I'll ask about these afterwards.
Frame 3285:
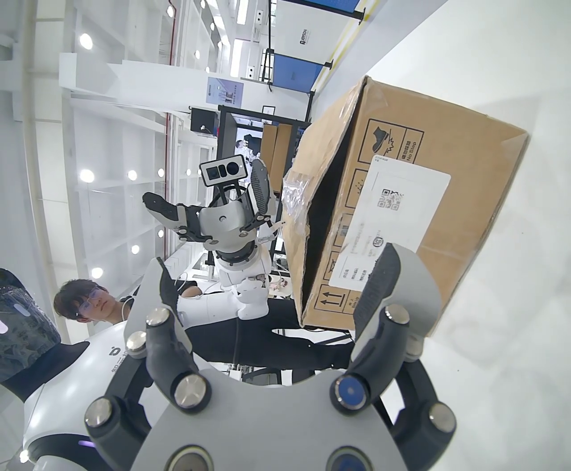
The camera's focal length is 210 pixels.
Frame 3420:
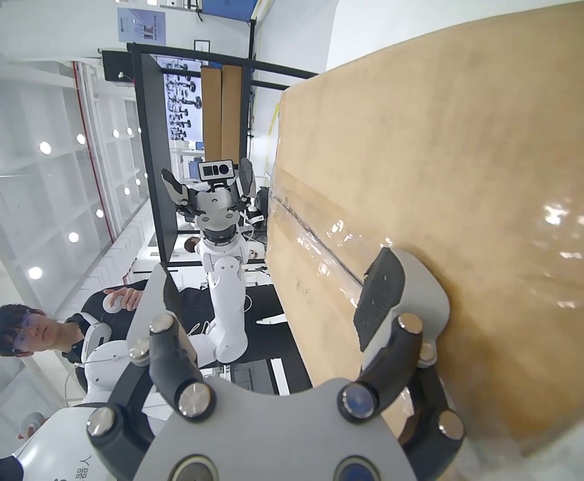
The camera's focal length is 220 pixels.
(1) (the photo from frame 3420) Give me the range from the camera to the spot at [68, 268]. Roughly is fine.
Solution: 388 centimeters
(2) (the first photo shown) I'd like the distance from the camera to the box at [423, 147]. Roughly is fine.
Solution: 18 centimeters
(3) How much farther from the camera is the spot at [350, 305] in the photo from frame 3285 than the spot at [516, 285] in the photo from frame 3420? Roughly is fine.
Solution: 17 centimeters
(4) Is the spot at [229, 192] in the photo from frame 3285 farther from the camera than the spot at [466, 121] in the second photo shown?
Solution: yes
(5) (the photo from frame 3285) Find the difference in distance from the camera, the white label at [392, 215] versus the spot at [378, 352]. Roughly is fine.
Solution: 13 centimeters
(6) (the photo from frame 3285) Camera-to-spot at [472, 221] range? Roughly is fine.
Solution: 20 centimeters
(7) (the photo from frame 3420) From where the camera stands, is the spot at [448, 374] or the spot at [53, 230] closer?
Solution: the spot at [448, 374]
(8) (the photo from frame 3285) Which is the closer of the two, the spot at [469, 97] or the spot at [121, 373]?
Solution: the spot at [121, 373]
